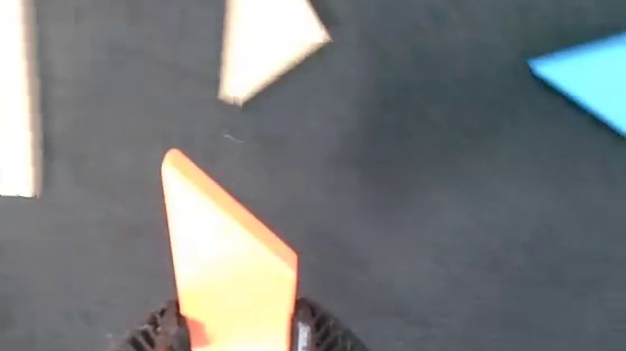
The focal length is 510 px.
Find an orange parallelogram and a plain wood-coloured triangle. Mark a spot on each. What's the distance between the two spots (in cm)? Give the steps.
Orange parallelogram: at (236, 270), depth ≈ 11.8 cm
Plain wood-coloured triangle: at (275, 28), depth ≈ 15.6 cm
Difference across the image ≈ 7.3 cm
Depth difference = 15.6 - 11.8 = 3.8 cm
Distance = √(difference across the image² + depth difference²) = √(7.3² + 3.8²) = 8.2 cm
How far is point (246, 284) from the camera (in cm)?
12.0
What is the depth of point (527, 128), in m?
0.17
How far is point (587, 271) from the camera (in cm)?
19.7
